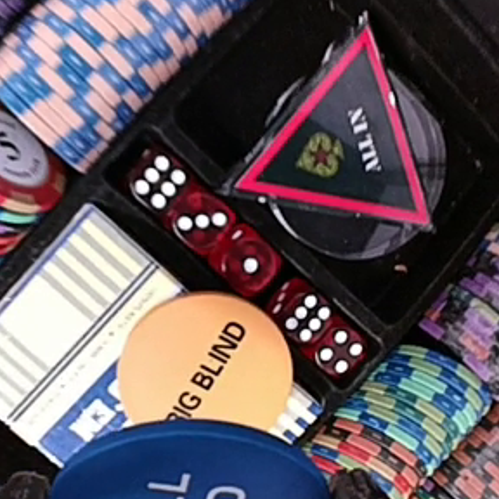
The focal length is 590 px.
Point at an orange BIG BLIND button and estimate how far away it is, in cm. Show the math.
Location: (205, 357)
Edges: (122, 356), (292, 363)
Size in pixels = sqrt((292 - 122)**2 + (363 - 356)**2) = 170 px
Physical size ~ 4.7 cm
Distance from the camera = focal length * physical size / size in pixels = 590 * 4.7 / 170 = 16.3 cm
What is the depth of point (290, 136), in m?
0.160
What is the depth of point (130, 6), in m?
0.135
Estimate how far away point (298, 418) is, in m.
0.160
